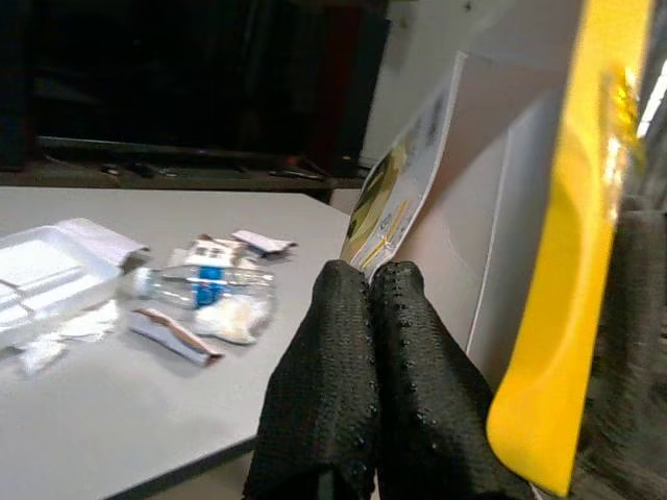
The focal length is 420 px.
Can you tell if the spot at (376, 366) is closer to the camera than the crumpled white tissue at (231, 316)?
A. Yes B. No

A

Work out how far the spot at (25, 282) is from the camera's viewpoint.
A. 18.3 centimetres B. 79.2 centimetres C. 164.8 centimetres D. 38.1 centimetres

D

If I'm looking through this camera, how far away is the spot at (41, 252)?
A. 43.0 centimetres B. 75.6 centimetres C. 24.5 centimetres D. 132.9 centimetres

A

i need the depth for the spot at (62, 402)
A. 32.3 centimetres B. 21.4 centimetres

A

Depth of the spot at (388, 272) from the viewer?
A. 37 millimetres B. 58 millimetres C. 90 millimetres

C

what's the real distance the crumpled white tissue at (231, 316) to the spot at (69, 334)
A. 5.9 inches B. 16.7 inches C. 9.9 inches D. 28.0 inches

A

